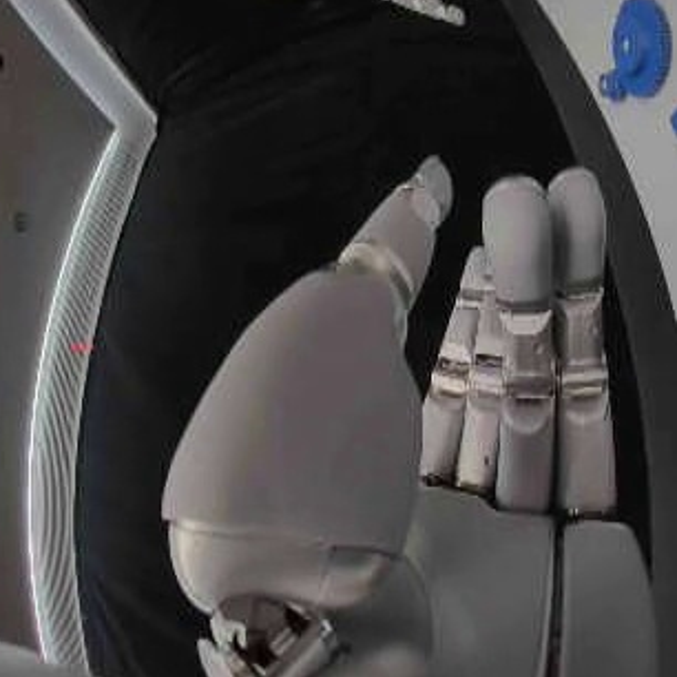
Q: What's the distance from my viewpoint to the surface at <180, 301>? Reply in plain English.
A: I'd estimate 101.5 cm.
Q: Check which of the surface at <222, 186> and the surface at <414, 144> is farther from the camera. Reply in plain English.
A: The surface at <222, 186> is deeper.
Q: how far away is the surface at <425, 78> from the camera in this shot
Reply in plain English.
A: Depth: 87.2 cm.
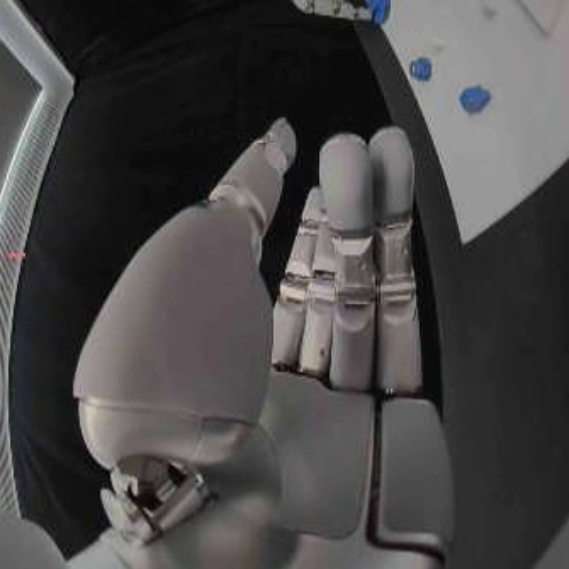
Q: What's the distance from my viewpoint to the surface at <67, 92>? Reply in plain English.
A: I'd estimate 88.3 cm.
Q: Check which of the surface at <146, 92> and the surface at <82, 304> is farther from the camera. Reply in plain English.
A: The surface at <146, 92> is deeper.
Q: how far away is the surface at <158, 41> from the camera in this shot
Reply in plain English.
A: Depth: 94.1 cm.
